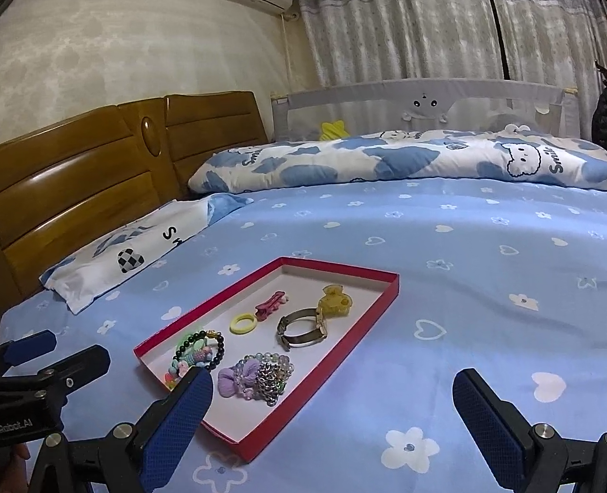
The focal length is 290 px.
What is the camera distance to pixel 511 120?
1.214m

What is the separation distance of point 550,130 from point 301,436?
1.845 metres

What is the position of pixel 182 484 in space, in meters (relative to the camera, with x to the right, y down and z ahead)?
(-0.100, 0.176, 0.151)

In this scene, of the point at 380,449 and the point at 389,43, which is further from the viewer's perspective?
the point at 389,43

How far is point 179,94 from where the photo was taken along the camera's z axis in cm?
122.4

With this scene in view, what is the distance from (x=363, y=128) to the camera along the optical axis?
162.3cm

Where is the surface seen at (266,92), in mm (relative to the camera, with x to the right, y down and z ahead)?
(-289, -1142, 1927)

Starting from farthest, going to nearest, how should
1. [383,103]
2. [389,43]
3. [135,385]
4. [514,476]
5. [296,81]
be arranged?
[296,81], [389,43], [383,103], [135,385], [514,476]

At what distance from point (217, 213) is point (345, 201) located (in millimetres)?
412

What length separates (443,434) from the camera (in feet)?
0.538

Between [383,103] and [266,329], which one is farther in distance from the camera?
[383,103]

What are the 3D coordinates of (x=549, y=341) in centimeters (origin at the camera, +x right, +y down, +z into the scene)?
(25.8, 9.1, 21.1)

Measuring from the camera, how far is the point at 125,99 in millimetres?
1012

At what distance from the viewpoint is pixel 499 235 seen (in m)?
0.461

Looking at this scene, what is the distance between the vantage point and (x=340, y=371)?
25.4cm

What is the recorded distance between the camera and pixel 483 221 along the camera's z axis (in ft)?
1.747

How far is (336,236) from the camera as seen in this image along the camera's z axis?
587mm

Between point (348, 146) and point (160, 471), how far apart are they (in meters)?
1.197

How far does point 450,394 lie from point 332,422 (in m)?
0.104

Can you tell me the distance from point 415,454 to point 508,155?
1.058 m

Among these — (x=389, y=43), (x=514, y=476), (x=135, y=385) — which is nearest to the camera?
(x=514, y=476)

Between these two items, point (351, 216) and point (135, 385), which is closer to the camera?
point (135, 385)

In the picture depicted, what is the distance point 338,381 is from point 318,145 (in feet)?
3.672
